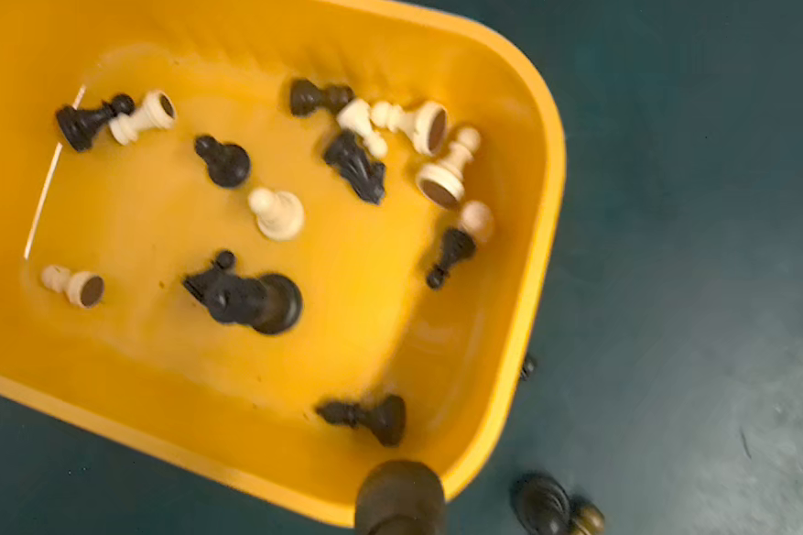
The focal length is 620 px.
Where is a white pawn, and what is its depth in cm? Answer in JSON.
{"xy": [439, 177], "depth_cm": 24.7}
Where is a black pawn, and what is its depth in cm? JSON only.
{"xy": [231, 166], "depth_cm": 27.2}
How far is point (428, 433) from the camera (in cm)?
24.9
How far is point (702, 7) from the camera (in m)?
0.263
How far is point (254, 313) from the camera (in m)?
0.242
